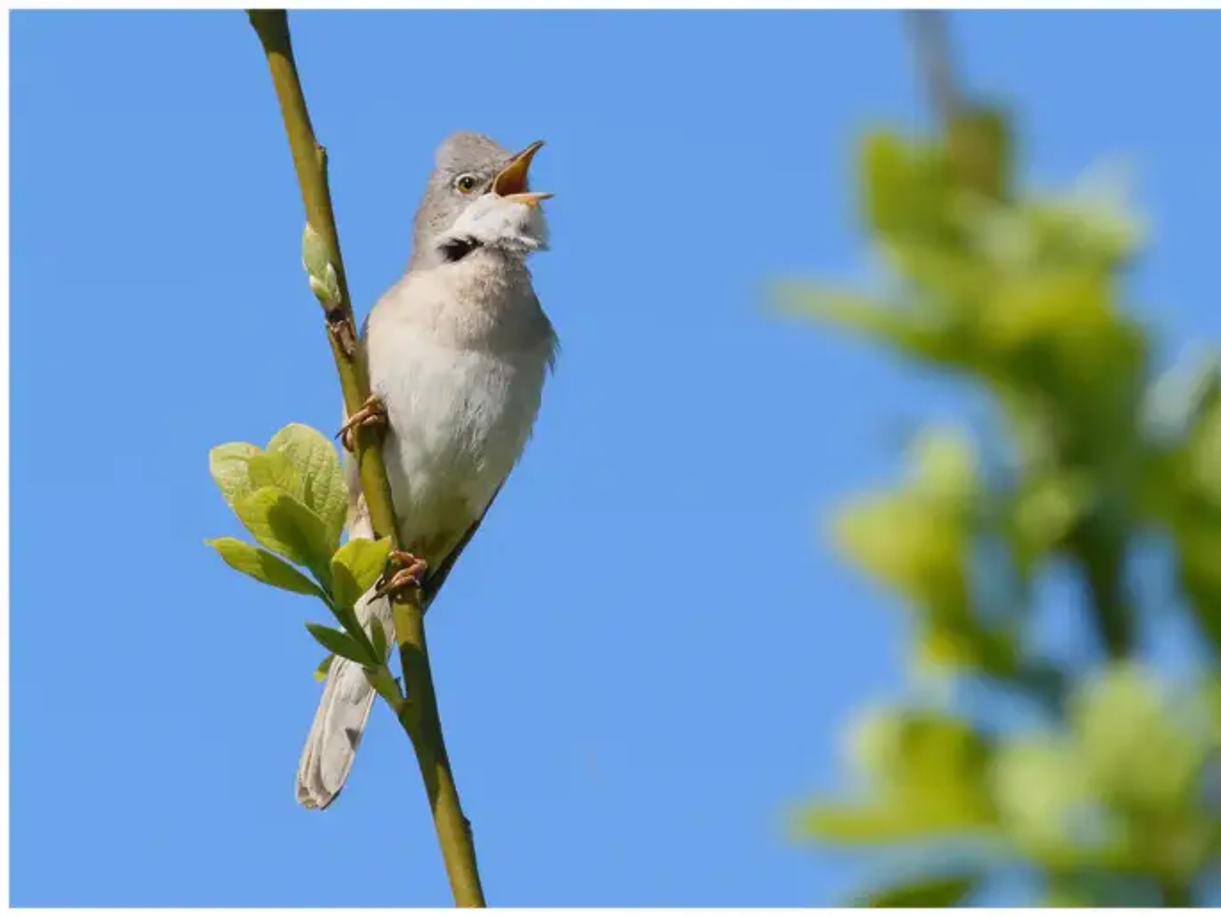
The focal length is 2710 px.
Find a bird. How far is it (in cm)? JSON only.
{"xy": [440, 399], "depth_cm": 49.6}
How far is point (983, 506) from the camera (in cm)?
17.6
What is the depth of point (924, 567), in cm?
17.7
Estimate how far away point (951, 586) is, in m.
0.18
